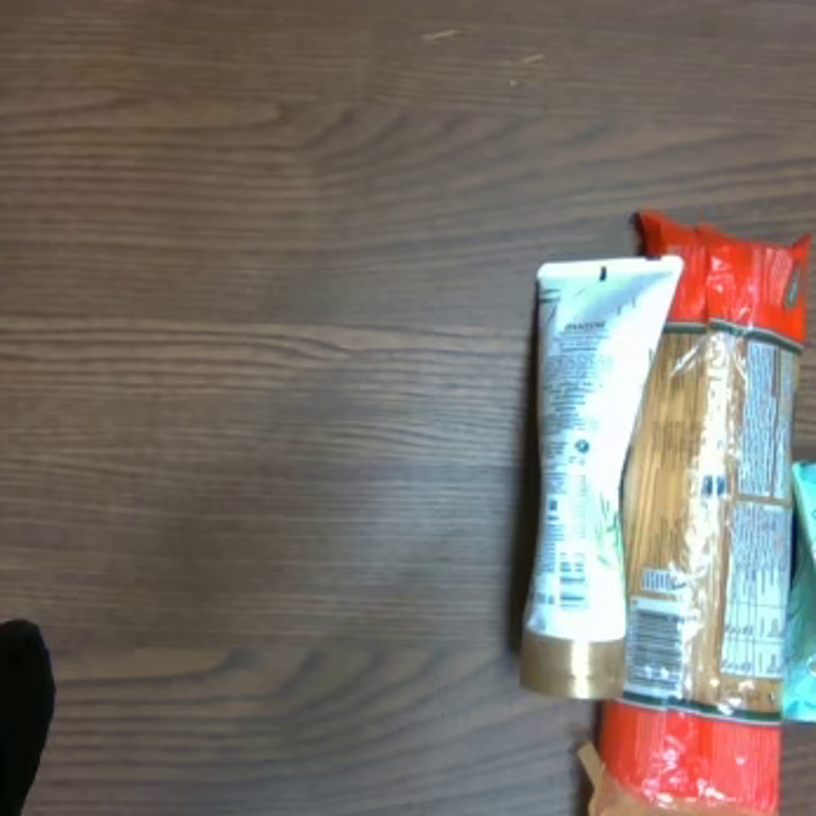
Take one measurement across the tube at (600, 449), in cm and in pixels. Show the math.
Actual size ≈ 20.8 cm
Edges: (590, 696), (609, 261)
Apparent size = sqrt((609 - 590)^2 + (696 - 261)^2) = 435 px
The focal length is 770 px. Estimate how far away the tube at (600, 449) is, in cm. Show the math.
Depth = focal length * actual size / apparent size = 770 * 20.8 / 435 = 36.8 cm
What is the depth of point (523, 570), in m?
0.387
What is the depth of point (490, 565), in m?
0.386
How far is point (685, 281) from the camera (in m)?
0.375
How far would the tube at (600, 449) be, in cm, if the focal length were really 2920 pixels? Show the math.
Depth = focal length * actual size / apparent size = 2920 * 20.8 / 435 = 139.6 cm
